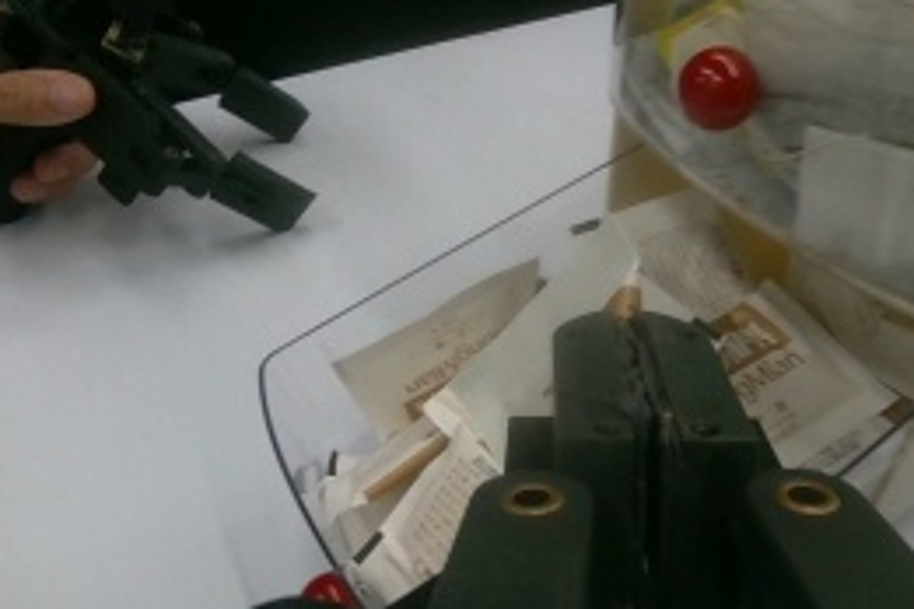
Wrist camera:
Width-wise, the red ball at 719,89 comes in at 1.6 cm.
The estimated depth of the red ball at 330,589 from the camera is 18.0 cm.
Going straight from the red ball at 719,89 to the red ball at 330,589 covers 14.3 cm.
